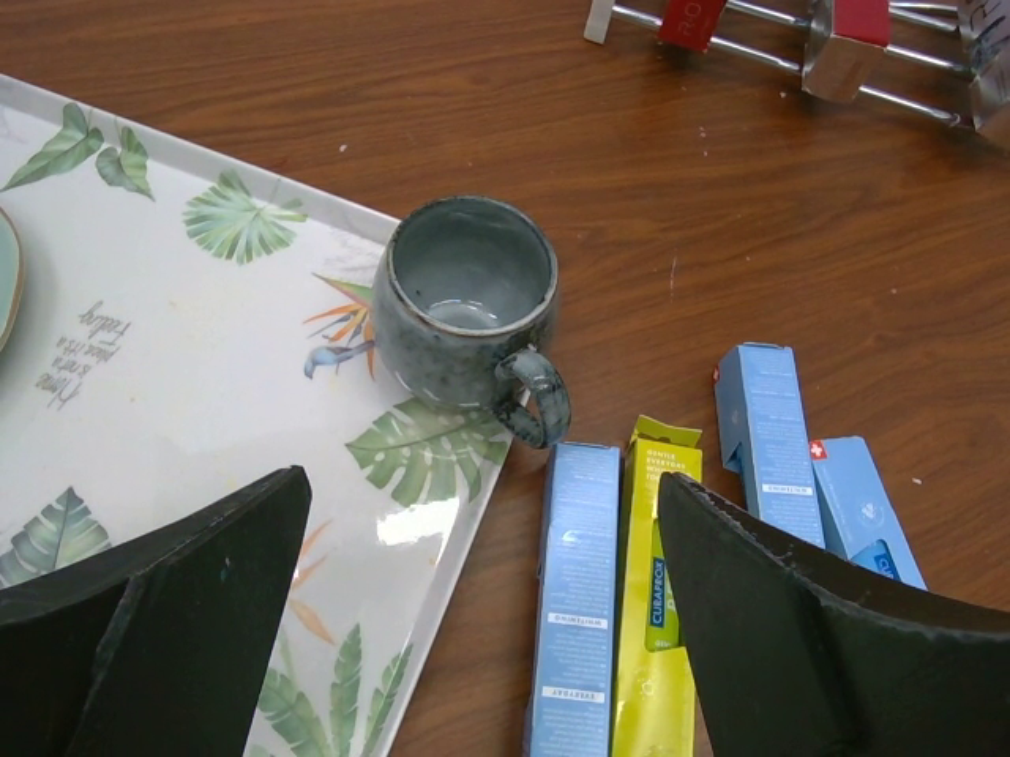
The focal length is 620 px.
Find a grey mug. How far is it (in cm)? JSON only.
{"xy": [464, 292], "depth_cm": 36.0}
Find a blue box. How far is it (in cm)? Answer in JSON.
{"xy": [759, 406], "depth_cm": 33.2}
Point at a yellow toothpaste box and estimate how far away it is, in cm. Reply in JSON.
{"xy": [654, 693], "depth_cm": 26.5}
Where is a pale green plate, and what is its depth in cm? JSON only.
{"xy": [11, 272], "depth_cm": 32.2}
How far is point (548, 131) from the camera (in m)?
0.453
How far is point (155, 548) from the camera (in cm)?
9.3
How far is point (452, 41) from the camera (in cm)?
48.4
